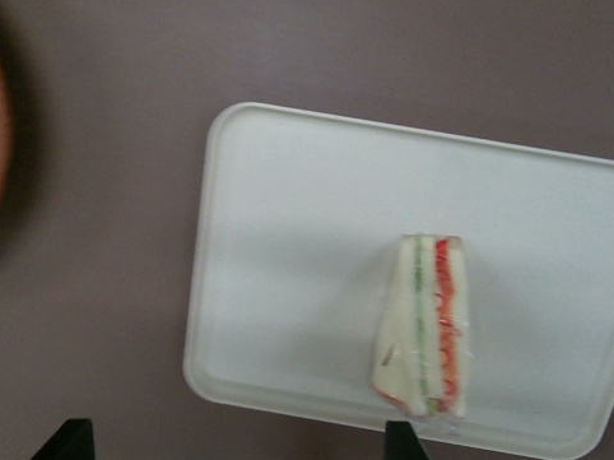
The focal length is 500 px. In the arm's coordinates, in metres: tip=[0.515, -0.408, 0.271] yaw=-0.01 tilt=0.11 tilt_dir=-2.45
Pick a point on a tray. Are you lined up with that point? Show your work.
Tray: at (291, 247)
Going straight down, the gripper lands at: (290, 255)
Gap right in the picture ≈ 0.001 m
Gap up in the picture ≈ 0.006 m
Picture right, in the arm's axes = (cos(yaw), sin(yaw)) = (cos(-0.01), sin(-0.01)) = (1.000, -0.010)
Picture up, in the arm's axes = (-sin(yaw), cos(yaw)) = (0.010, 1.000)
Move = gap right * picture right + gap up * picture up = 0.001 * (1.000, -0.010) + 0.006 * (0.010, 1.000) = (0.001, 0.006) m
New position = tip + move = (0.515, -0.408) + (0.001, 0.006) = (0.516, -0.402) m
Length of the move = sqrt(0.001^2 + 0.006^2) = 0.006 m
Lined up (within 0.02 m)? 0.006 < 0.02, so yes
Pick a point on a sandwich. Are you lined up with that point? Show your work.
Sandwich: at (428, 325)
Going straight down, the gripper lands at: (290, 255)
Gap right in the picture ≈ 0.106 m
Gap up in the picture ≈ -0.040 m
Picture right, in the arm's axes = (cos(yaw), sin(yaw)) = (cos(-0.01), sin(-0.01)) = (1.000, -0.010)
Picture up, in the arm's axes = (-sin(yaw), cos(yaw)) = (0.010, 1.000)
Move = gap right * picture right + gap up * picture up = 0.106 * (1.000, -0.010) + (-0.040) * (0.010, 1.000) = (0.106, -0.041) m
New position = tip + move = (0.515, -0.408) + (0.106, -0.041) = (0.621, -0.449) m
Length of the move = sqrt(0.106^2 + (-0.041)^2) = 0.114 m
Lined up (within 0.02 m)? 0.114 >= 0.02, so no
